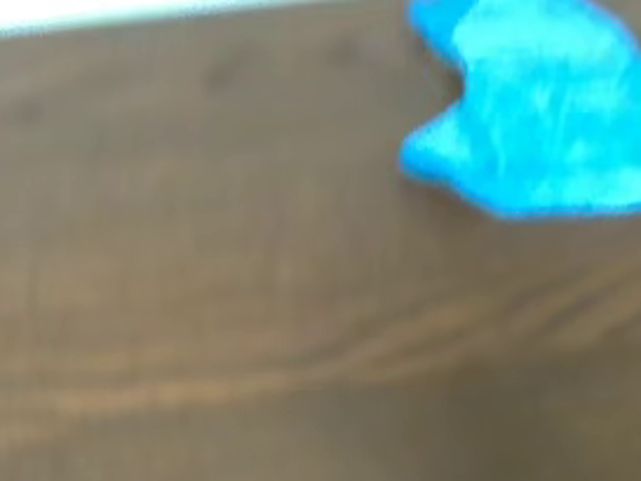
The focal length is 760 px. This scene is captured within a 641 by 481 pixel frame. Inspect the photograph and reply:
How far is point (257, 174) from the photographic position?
1.641ft

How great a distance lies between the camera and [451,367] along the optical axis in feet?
1.318

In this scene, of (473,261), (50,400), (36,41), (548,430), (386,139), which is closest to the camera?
(548,430)

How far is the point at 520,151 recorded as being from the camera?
473 millimetres

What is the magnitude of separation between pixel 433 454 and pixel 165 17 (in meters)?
0.406

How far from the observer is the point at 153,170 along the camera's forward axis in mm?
506

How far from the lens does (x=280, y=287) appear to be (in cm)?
44.1

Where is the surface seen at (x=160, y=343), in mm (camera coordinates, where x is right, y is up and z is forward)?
(-87, -57, 422)

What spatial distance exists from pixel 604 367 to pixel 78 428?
0.278 metres

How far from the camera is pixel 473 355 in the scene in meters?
0.405

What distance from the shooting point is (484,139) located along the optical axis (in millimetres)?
478

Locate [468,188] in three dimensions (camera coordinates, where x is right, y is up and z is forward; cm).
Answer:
(9.1, 3.1, 46.2)

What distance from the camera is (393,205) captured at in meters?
0.477

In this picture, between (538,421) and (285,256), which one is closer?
(538,421)

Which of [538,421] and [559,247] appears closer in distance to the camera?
[538,421]

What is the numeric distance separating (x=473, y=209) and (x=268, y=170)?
13.4cm

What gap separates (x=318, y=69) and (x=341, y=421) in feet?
0.918

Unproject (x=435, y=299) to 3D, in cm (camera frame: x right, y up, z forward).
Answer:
(6.6, -3.4, 43.1)

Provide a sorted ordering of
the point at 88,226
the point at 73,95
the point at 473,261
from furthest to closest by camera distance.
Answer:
the point at 73,95
the point at 88,226
the point at 473,261

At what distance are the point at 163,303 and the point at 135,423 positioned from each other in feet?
0.245

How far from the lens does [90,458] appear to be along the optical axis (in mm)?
380

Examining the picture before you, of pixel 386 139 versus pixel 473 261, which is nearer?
pixel 473 261

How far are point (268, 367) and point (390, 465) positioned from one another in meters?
0.086
